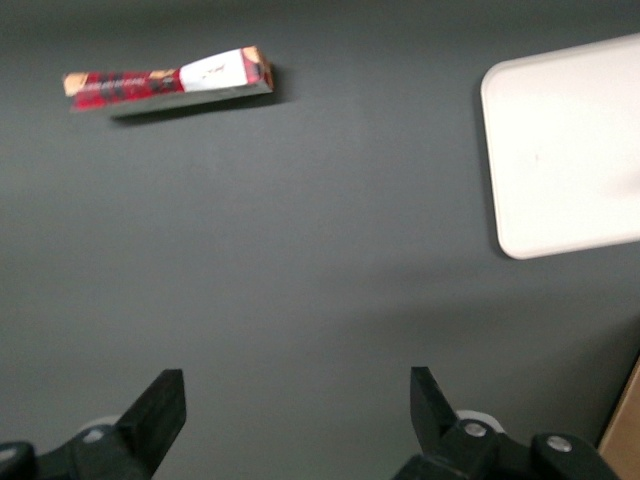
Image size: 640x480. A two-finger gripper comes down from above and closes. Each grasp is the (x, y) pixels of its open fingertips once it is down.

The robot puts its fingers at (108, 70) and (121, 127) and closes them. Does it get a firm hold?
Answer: No

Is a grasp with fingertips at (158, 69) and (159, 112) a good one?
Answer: Yes

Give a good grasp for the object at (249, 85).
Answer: [[166, 64], [178, 110]]

